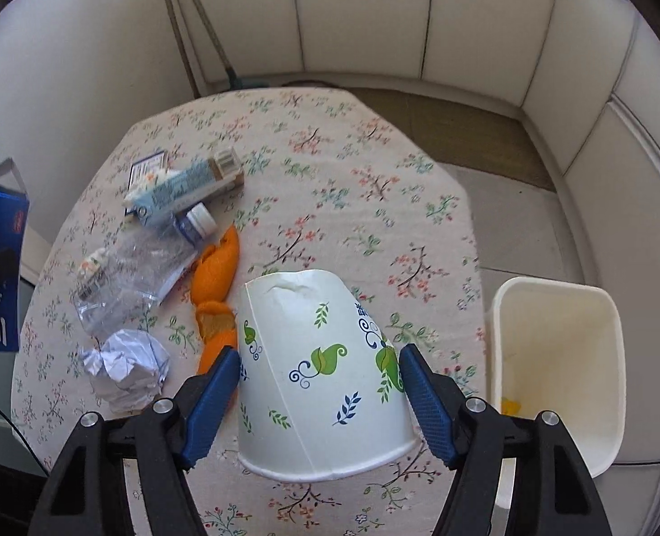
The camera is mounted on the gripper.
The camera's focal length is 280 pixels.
For this image, determine the depth of the spot at pixel [233, 376]. Answer in centimetres. Roughly is fine. Answer in a sentence.
The distance between the lens and the spot at pixel [233, 376] is 10 cm.

For this image, determine the depth of the spot at pixel [179, 60]. Answer in centimetres. Roughly is fine. Answer in a sentence.
The distance between the lens and the spot at pixel [179, 60] is 65 cm.

For this image, determine the depth of the spot at pixel [456, 321]. Answer in centimetres. Roughly is fine. Answer in a sentence.
The distance between the lens and the spot at pixel [456, 321] is 22 cm.

For this image, determine the depth of the spot at pixel [256, 193]. Answer in centimetres. Roughly is fine. Answer in a sentence.
The distance between the lens and the spot at pixel [256, 193] is 30 cm.

For this image, determine the depth of the spot at pixel [267, 451]. Answer in centimetres. Roughly is fine. Answer in a sentence.
The distance between the lens and the spot at pixel [267, 451] is 8 cm.

For this image, determine the depth of the spot at pixel [336, 419]. Answer in centimetres. Roughly is fine. Answer in a sentence.
The distance between the lens and the spot at pixel [336, 419] is 8 cm.

What's the distance from my viewpoint to the spot at pixel [541, 361]? Answer in centimetres. Roughly is fine. Answer in a sentence.
The camera's distance to the spot at pixel [541, 361] comes out to 31 cm.

